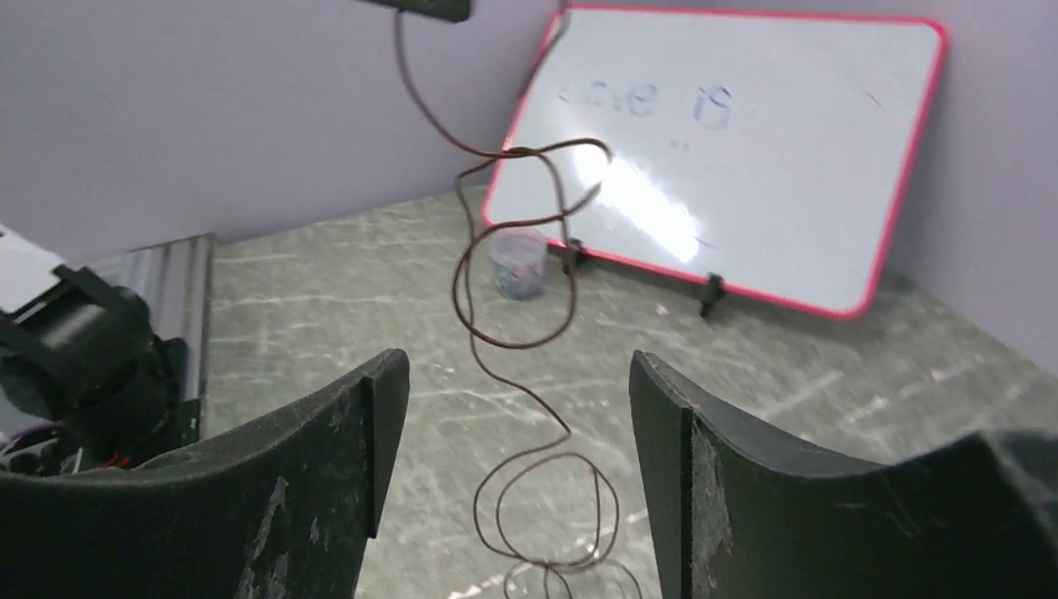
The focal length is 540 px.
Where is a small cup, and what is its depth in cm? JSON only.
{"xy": [519, 243], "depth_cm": 55.8}
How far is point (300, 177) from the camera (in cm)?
66.2
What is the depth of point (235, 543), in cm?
6.5
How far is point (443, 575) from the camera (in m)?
0.363
